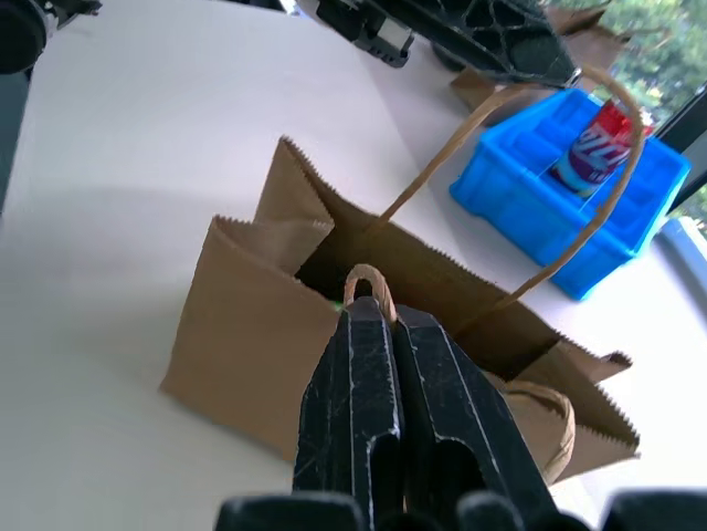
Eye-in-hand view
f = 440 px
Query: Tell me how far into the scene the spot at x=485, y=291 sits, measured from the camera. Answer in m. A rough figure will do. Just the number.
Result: 0.21
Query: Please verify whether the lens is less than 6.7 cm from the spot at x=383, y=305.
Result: Nope
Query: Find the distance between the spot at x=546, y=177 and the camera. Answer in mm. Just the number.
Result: 497
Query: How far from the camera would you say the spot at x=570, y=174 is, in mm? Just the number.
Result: 489
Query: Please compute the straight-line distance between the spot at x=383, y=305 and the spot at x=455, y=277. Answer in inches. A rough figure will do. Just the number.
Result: 5
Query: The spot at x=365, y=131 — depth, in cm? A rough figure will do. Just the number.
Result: 51
